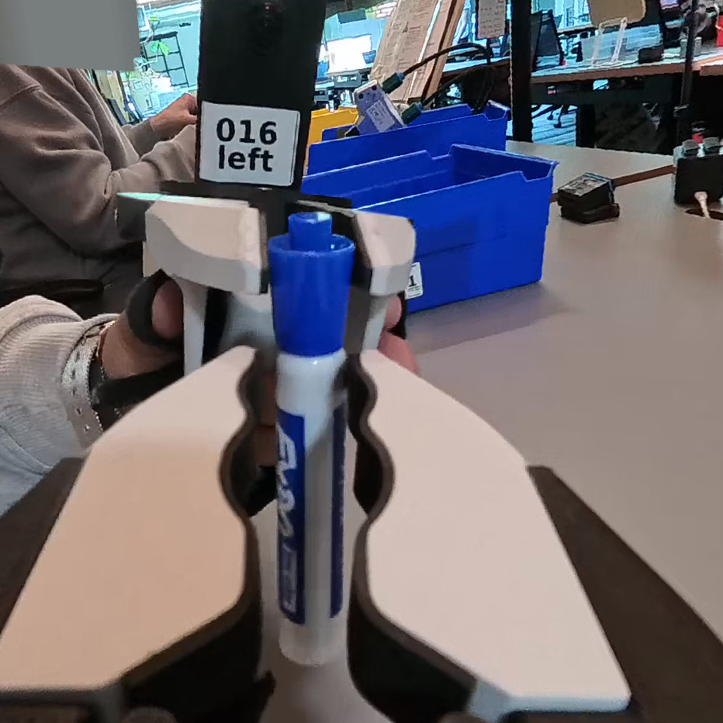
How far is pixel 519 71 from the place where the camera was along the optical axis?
162.8 cm

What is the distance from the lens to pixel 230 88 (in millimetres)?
239

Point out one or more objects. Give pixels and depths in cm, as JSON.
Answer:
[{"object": "blue bin", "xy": [475, 226], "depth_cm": 53.2}]

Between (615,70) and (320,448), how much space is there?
2730mm

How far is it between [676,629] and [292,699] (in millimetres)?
192

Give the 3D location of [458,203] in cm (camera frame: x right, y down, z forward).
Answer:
(7.3, -12.4, 51.6)

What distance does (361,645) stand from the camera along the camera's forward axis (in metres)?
0.073

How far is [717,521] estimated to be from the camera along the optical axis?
0.937ft

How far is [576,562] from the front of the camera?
0.081m

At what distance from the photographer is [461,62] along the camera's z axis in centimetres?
440.4

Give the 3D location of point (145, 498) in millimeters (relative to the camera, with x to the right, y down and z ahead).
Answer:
(-31, 19, 85)

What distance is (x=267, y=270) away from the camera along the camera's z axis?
0.128m

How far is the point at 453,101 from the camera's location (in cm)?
427.5
